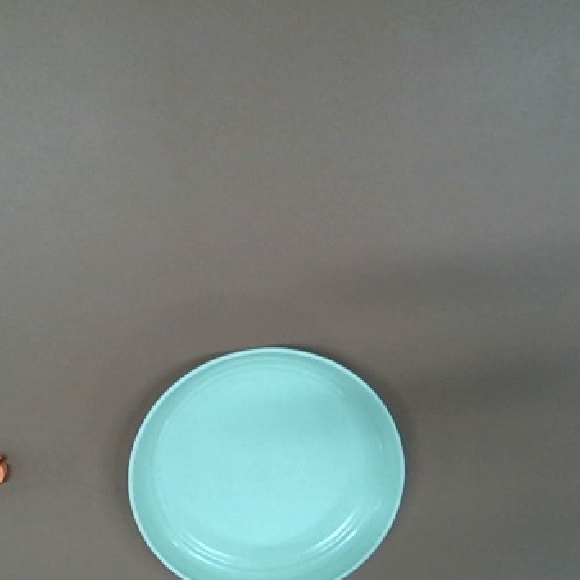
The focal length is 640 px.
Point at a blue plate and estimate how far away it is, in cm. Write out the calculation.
Pixel: (269, 461)
Edge pixels: (172, 570), (362, 380)
Size in pixels = sqrt((362 - 172)**2 + (570 - 380)**2) = 269 px
Real size ~ 19.9 cm
Distance = focal length * real size / size in pixels = 640 * 19.9 / 269 = 47.3 cm
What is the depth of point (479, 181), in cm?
42.5
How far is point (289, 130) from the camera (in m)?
0.41
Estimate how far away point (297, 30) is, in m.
0.40
